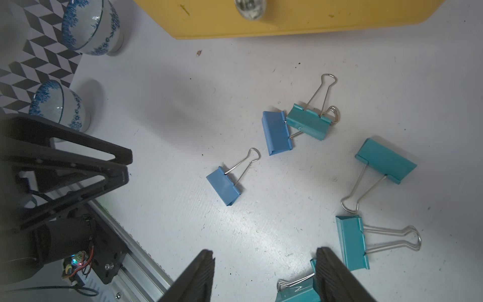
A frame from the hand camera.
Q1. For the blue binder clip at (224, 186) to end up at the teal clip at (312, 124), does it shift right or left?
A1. right

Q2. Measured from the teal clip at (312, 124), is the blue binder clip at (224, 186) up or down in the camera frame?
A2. down

